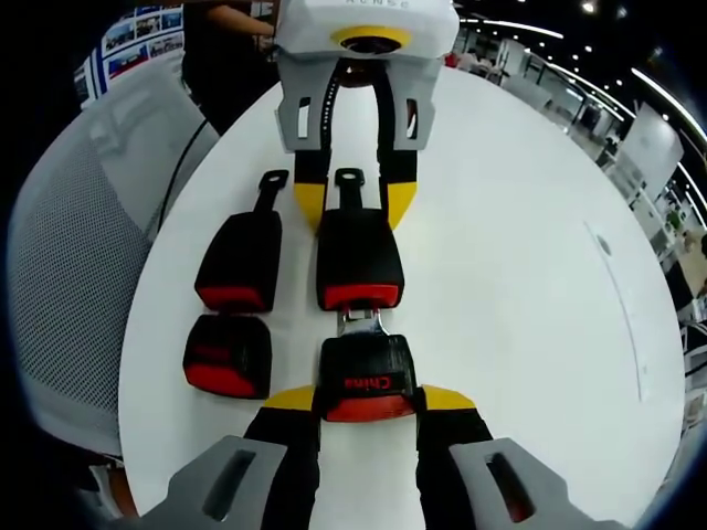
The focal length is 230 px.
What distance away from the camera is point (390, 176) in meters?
0.15

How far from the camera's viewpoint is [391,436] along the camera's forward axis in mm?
117

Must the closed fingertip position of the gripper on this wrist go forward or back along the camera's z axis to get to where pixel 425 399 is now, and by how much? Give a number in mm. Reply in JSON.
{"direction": "back", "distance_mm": 35}

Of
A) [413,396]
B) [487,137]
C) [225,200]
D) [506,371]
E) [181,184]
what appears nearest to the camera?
[413,396]

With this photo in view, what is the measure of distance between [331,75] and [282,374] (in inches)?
7.22

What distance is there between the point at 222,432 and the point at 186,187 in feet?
0.90

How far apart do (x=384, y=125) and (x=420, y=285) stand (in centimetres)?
11.8

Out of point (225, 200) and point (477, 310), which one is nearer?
point (477, 310)

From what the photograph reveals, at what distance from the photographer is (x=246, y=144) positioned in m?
0.27

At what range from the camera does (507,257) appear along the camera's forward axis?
19.5cm

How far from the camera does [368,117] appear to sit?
32.5 centimetres

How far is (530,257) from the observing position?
0.20 m

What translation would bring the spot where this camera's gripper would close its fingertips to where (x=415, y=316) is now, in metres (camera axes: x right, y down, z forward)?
(0.034, -0.032, 0.034)

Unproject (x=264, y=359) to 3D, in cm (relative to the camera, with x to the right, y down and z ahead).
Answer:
(-5.4, 4.7, 11.6)

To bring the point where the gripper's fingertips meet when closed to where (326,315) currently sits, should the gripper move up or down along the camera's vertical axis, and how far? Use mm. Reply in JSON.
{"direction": "up", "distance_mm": 34}

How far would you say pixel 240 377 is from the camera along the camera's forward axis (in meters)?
0.10

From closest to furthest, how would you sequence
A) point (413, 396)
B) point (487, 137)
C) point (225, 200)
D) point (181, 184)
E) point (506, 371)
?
1. point (413, 396)
2. point (506, 371)
3. point (225, 200)
4. point (181, 184)
5. point (487, 137)

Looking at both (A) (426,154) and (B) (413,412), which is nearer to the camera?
(B) (413,412)

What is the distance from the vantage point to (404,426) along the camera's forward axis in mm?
121

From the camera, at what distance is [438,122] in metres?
0.35

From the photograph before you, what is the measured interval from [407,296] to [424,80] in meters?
0.15

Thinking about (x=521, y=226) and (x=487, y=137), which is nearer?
(x=521, y=226)

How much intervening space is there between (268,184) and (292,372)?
176mm

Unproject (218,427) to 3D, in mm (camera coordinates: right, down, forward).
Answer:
(-94, 100, 107)

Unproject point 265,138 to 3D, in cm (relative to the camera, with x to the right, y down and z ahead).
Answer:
(-13.7, -19.4, 27.4)

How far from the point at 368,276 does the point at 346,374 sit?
58mm

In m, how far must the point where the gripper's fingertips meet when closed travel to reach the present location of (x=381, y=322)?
0.04
